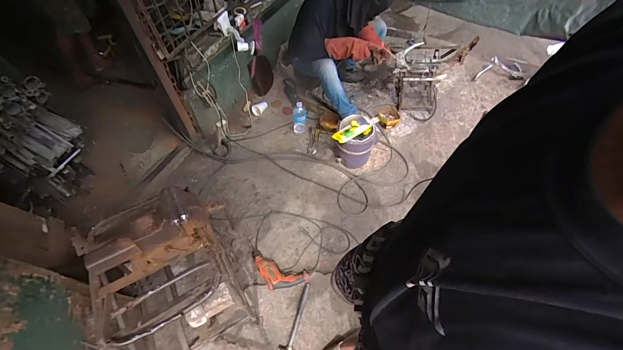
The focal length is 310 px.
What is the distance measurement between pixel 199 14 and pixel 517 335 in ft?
6.490

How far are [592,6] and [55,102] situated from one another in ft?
10.619

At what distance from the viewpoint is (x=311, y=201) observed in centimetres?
176.7

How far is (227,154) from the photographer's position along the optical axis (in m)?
1.934

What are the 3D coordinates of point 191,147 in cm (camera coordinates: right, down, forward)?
(-74.6, -16.8, 192.5)

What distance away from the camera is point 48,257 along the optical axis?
120.5 cm

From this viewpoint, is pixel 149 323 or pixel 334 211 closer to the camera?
pixel 149 323

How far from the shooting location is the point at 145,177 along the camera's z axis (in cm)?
180.9

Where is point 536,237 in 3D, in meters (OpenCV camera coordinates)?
(0.132, 0.037, 0.182)

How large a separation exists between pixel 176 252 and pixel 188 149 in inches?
40.26

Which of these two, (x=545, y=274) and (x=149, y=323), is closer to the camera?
(x=545, y=274)

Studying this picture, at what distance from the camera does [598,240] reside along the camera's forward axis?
156 millimetres

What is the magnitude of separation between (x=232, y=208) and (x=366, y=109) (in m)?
1.119

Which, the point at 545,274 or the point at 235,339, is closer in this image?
the point at 545,274

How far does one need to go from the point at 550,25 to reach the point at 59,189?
3.034 meters

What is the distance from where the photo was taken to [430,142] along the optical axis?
6.542 feet

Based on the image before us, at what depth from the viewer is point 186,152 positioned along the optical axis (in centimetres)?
190.6

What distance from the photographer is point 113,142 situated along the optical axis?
74.77 inches

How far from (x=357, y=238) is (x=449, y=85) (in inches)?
54.45

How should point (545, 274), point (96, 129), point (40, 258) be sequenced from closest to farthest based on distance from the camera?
point (545, 274)
point (40, 258)
point (96, 129)

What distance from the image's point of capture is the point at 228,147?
6.418 feet

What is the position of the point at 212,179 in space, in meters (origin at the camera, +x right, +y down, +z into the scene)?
(-0.605, 0.028, 1.889)

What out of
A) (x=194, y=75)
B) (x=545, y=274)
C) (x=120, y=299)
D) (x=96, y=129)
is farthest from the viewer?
(x=96, y=129)
